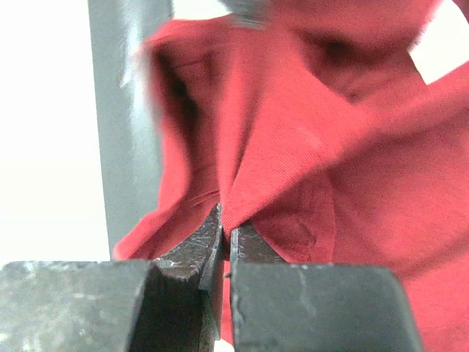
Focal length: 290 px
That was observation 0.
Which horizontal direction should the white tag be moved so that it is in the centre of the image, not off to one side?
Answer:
left
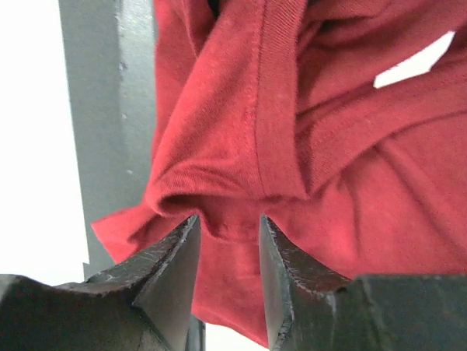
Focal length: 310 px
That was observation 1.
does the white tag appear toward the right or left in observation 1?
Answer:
right
